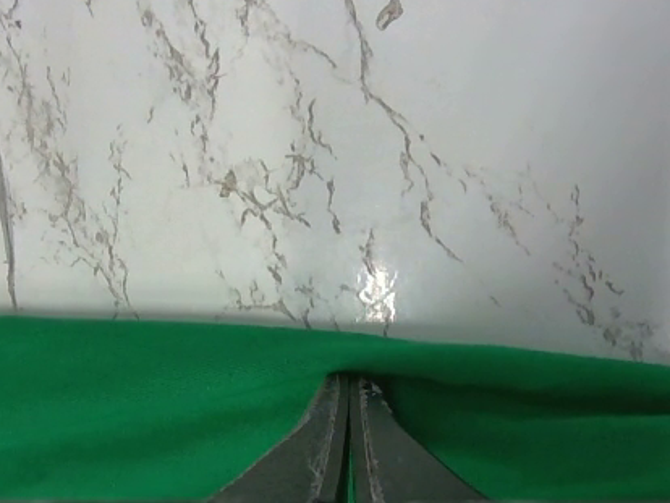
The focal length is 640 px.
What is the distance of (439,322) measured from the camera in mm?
142

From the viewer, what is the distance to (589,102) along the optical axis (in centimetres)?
12.5

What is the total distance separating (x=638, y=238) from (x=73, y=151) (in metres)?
0.14

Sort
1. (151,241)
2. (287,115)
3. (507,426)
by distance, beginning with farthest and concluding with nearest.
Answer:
(151,241) → (287,115) → (507,426)

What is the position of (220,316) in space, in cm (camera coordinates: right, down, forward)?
(-3.0, 1.7, 16.6)

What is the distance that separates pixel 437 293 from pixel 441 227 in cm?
1.5

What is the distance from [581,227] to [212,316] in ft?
0.31

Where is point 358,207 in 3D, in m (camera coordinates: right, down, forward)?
(0.006, -0.010, 0.147)

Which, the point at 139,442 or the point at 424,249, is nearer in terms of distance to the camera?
the point at 424,249

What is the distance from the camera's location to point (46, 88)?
180mm

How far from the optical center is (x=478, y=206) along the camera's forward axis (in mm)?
136

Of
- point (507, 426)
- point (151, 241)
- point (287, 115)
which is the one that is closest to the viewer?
point (507, 426)

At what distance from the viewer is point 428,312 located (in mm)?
143

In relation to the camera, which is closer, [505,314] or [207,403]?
[505,314]

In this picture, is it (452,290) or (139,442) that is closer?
(452,290)

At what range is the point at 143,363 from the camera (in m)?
0.17

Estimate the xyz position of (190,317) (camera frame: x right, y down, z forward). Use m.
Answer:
(-0.039, 0.018, 0.170)

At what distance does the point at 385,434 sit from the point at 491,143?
6.6cm

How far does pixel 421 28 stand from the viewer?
0.14 metres

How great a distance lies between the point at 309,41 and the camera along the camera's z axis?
0.483ft

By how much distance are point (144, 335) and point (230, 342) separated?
27 millimetres

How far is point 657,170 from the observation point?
0.12 meters

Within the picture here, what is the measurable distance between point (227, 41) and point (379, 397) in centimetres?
9.2
